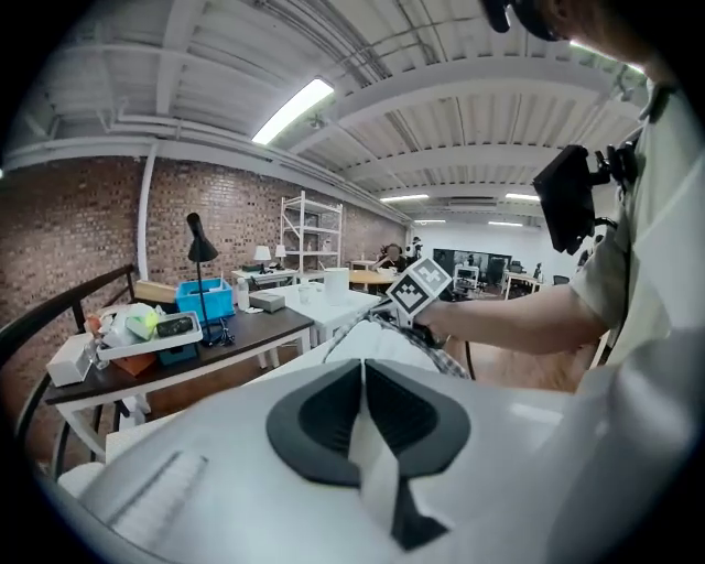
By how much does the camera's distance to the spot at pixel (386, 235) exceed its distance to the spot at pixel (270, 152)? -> Just about 4.02 m.
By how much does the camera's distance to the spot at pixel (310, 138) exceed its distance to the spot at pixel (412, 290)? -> Just about 1.57 m.
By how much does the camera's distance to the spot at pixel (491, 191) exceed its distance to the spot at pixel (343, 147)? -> Just about 0.54 m.
